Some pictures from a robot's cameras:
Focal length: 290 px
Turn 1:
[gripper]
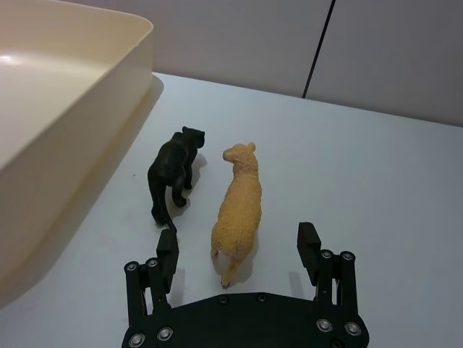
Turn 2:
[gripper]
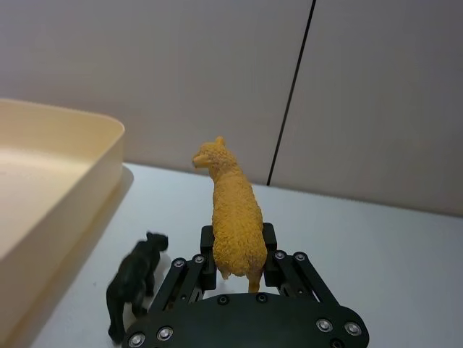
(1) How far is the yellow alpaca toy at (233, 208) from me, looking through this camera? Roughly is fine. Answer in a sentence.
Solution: The distance between the lens and the yellow alpaca toy at (233, 208) is 0.16 m.
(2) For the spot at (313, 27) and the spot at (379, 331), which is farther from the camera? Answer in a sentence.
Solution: Between the spot at (313, 27) and the spot at (379, 331), the greater distance from the camera belongs to the spot at (313, 27).
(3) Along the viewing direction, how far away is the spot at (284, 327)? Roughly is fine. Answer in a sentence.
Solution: The spot at (284, 327) sits 0.10 m from the camera.
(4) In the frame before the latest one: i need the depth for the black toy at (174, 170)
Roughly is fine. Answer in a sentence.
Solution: The image puts the black toy at (174, 170) at a depth of 0.20 m.
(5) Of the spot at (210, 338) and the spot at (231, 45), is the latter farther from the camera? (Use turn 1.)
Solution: Yep
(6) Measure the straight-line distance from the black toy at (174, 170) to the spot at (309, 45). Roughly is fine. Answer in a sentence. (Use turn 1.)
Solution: The vector from the black toy at (174, 170) to the spot at (309, 45) has a length of 0.28 m.
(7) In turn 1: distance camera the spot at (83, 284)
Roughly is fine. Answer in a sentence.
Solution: The spot at (83, 284) is at a depth of 0.18 m.
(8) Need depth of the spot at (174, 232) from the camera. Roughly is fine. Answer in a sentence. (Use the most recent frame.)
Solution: The depth of the spot at (174, 232) is 0.32 m.
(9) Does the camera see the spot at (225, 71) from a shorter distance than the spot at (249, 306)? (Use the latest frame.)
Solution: Nope
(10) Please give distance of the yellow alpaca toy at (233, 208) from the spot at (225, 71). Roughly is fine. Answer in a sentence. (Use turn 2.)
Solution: Taking depth into account, the yellow alpaca toy at (233, 208) and the spot at (225, 71) are 0.26 m apart.
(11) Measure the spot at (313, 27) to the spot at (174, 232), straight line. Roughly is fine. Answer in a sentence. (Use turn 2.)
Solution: The spot at (313, 27) and the spot at (174, 232) are 0.29 m apart.
